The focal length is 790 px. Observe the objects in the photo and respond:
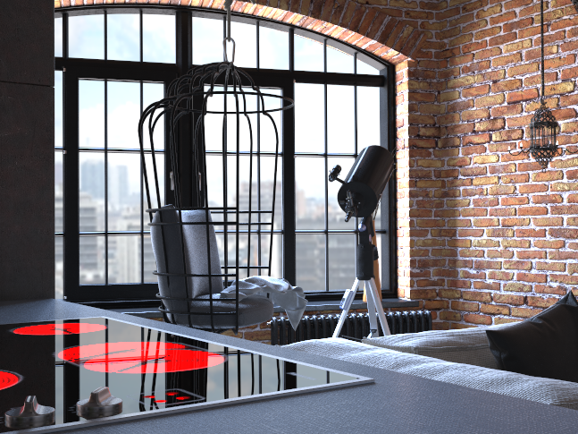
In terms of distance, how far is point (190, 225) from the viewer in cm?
350

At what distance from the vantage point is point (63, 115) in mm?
4894

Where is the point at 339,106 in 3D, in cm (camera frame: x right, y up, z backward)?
(272, 597, -4294)

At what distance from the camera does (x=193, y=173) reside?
510 centimetres

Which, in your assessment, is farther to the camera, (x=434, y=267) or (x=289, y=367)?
(x=434, y=267)

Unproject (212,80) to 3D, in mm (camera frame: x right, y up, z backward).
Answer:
(-313, 558, -3247)

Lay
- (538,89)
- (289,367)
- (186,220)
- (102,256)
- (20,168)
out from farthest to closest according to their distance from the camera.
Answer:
(102,256)
(538,89)
(186,220)
(20,168)
(289,367)

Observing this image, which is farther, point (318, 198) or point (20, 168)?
point (318, 198)

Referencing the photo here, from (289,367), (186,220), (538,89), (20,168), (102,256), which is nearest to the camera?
(289,367)

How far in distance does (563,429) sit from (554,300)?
4146 mm

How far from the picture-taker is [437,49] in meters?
5.31

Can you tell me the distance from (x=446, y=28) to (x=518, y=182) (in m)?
1.22

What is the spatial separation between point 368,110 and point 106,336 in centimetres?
4234

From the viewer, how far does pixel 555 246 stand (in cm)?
453

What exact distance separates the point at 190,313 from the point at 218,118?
132 ft

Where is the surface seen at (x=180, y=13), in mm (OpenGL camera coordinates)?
(-688, 1294, -5078)

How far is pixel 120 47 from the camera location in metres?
42.0

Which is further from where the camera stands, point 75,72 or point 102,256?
point 102,256

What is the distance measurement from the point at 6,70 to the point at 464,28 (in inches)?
151

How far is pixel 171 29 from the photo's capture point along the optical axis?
42.5 meters

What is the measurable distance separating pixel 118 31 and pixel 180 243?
134 ft

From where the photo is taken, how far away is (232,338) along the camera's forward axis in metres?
1.15

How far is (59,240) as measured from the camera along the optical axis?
135ft
